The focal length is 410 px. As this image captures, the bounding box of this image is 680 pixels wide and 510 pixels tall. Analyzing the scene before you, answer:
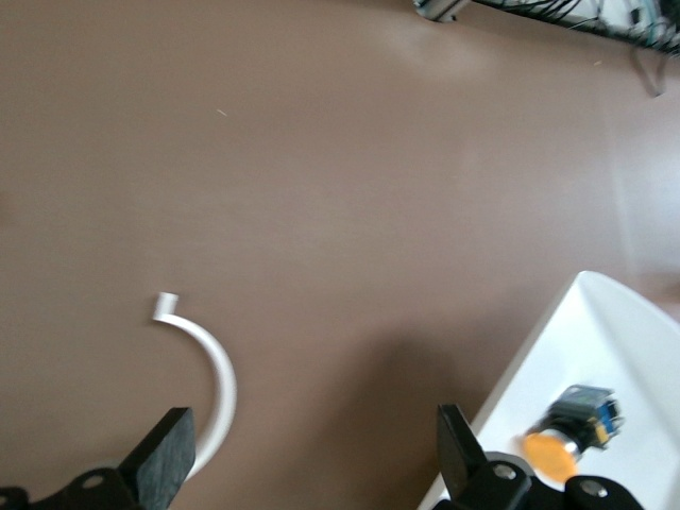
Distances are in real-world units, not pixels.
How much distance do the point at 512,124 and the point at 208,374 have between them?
23.39 inches

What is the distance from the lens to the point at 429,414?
1.760 feet

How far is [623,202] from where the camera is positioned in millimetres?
834

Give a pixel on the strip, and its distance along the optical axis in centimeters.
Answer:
(218, 383), 40.0 centimeters

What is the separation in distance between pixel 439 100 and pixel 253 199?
1.070 ft

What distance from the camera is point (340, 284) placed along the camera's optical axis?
48.5 centimetres

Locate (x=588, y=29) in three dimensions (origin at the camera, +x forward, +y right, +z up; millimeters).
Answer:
(796, 477, 450)

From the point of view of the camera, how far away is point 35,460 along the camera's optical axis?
0.33 metres

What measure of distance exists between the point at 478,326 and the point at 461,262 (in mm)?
96

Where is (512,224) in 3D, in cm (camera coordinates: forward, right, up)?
(65.3, 26.9, 5.6)

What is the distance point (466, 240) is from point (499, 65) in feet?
1.01

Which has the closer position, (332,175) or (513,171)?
(332,175)

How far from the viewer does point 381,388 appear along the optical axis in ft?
1.65

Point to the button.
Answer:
(568, 430)

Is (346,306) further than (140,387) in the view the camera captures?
Yes

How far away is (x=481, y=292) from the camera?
1.984 ft

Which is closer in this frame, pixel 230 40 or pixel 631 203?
pixel 230 40

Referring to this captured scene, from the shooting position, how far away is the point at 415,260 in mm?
546

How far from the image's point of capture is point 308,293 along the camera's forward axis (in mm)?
463
